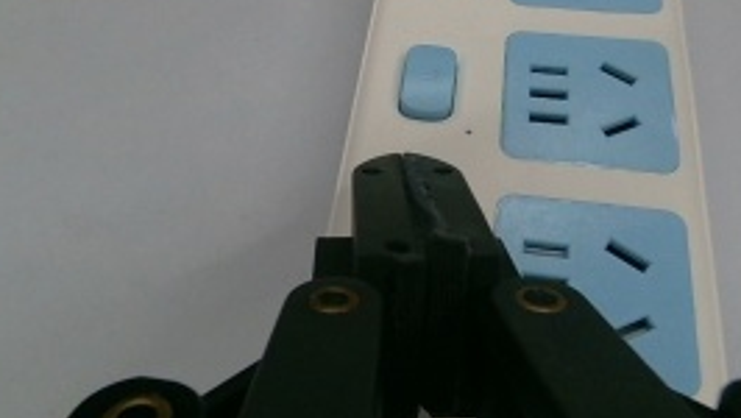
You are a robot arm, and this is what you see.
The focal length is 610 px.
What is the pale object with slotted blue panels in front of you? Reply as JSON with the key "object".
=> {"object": "power strip"}
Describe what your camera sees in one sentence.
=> My closed black gripper is in front of a white power strip with light blue sockets and a light blue switch, lying on a plain grey surface.
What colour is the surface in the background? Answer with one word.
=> Grey
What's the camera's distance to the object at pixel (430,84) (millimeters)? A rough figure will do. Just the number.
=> 128
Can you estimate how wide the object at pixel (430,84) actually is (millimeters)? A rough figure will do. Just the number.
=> 11
